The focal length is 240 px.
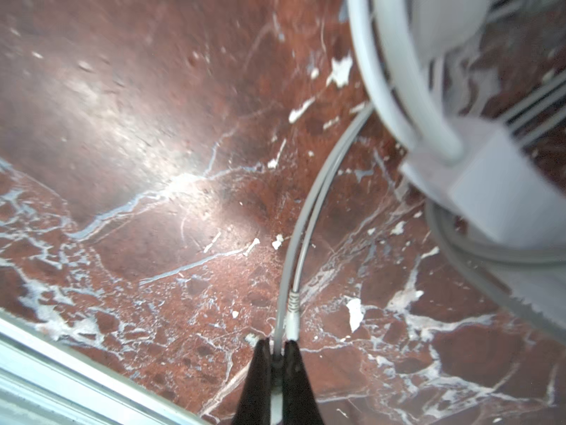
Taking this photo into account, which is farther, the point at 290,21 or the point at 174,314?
the point at 174,314

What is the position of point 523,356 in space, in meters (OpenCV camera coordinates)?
(0.187, 0.104, 0.193)

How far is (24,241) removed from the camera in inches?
4.68

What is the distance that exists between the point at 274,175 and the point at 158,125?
5.6cm

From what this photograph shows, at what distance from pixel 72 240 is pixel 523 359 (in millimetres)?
322

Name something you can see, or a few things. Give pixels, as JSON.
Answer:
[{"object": "thin white-grey cable", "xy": [297, 236]}]

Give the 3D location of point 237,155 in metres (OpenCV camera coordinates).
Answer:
(-0.022, -0.025, 0.113)

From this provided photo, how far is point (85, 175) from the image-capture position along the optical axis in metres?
0.109

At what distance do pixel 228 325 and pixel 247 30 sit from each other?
150 millimetres

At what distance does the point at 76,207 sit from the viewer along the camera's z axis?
0.376 ft

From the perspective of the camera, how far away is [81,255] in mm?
125

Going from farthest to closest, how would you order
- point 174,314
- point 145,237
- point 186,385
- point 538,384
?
point 538,384 → point 186,385 → point 174,314 → point 145,237

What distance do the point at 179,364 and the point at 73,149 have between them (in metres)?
0.141

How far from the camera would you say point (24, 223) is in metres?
0.115

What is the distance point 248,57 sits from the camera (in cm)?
9.8

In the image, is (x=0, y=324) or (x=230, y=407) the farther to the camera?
(x=230, y=407)

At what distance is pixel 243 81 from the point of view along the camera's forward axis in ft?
0.331

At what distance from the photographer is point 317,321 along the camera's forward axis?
15.9 cm
